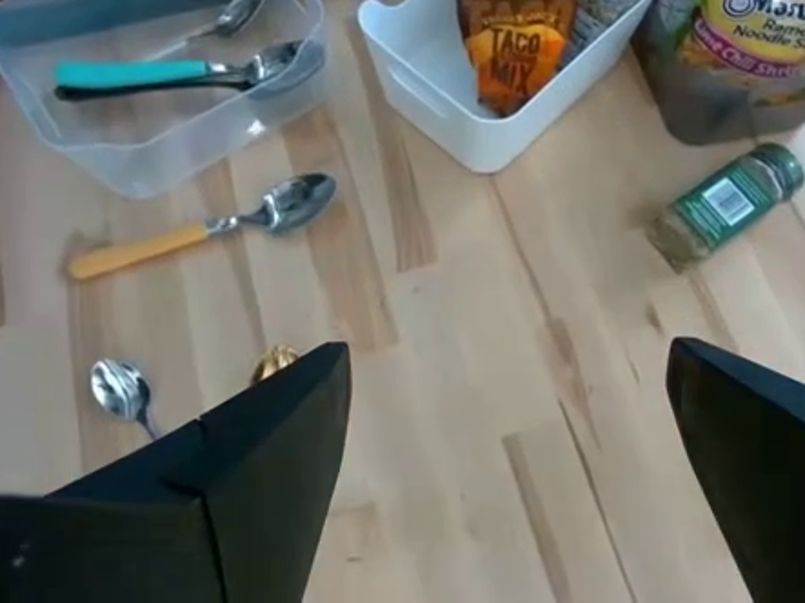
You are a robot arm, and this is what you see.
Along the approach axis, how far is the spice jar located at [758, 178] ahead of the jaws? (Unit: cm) 30.7 centimetres
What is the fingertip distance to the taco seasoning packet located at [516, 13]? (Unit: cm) 32.1 centimetres
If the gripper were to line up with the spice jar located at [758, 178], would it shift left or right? right
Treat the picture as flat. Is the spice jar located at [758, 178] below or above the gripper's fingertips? above
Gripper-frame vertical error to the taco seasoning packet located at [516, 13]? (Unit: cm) up 7.7 centimetres
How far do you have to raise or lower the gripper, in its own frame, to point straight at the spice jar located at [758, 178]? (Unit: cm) down 2.7 centimetres
